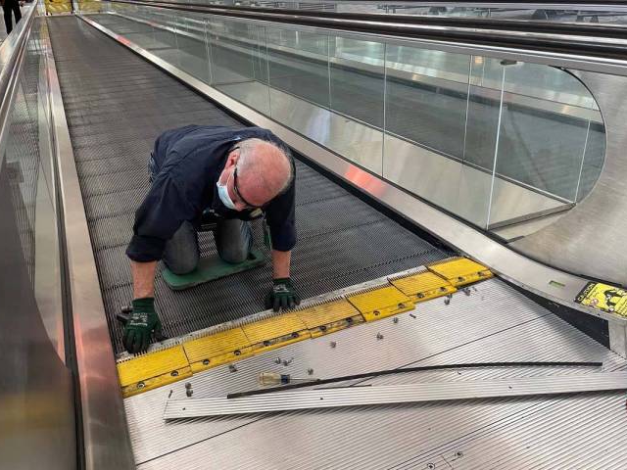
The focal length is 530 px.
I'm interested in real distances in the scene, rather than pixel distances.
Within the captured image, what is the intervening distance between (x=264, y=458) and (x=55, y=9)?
3205 centimetres

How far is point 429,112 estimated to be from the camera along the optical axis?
16.6 ft

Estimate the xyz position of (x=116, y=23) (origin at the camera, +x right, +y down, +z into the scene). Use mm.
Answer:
(-6257, -6724, 16700)

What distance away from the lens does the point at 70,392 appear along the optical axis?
188 cm

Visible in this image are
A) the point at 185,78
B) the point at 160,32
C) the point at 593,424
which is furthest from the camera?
the point at 160,32

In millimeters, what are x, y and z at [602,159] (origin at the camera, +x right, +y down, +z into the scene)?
(1329, -349, 2431)

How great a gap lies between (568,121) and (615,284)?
1.62 m

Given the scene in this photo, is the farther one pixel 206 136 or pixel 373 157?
pixel 373 157

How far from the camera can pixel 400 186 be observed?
3.97 metres

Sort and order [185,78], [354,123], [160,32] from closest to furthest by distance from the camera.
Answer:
1. [354,123]
2. [185,78]
3. [160,32]

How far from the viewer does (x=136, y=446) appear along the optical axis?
6.14 ft

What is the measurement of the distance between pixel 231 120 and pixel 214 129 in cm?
369

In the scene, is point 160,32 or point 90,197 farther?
point 160,32

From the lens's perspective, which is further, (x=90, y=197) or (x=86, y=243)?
(x=90, y=197)

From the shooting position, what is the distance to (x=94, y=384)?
6.73 ft

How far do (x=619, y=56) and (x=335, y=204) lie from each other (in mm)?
2323

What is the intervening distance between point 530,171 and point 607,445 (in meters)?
2.34

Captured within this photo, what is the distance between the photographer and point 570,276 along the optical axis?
2566 millimetres

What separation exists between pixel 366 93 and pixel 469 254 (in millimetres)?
2380

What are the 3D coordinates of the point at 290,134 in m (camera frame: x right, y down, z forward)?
(-0.24, -1.05, 5.50)

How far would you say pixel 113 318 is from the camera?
8.44ft

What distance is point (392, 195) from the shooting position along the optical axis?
3.81m

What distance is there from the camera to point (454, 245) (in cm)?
320
